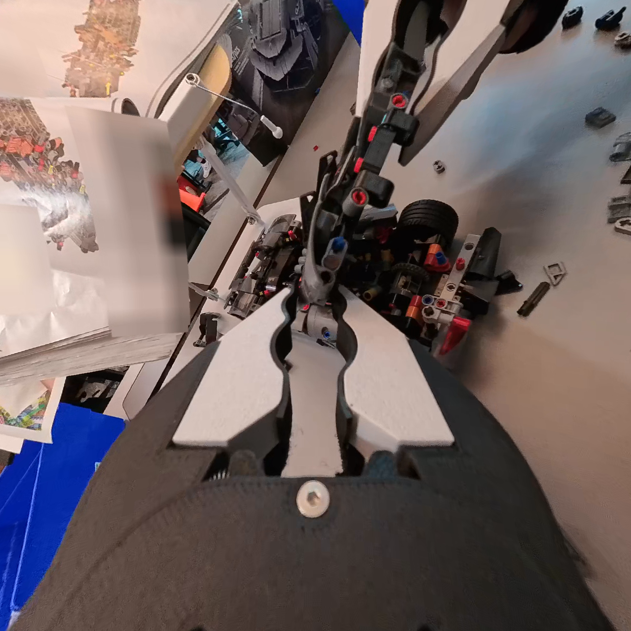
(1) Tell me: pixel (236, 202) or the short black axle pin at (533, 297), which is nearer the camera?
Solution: the short black axle pin at (533, 297)
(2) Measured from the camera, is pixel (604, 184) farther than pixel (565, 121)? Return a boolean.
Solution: false
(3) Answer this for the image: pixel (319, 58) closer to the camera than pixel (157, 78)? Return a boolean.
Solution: false
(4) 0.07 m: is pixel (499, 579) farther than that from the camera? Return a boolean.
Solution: false
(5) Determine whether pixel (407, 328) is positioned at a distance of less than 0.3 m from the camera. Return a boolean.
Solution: true
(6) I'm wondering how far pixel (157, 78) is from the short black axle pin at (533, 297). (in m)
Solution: about 0.365 m
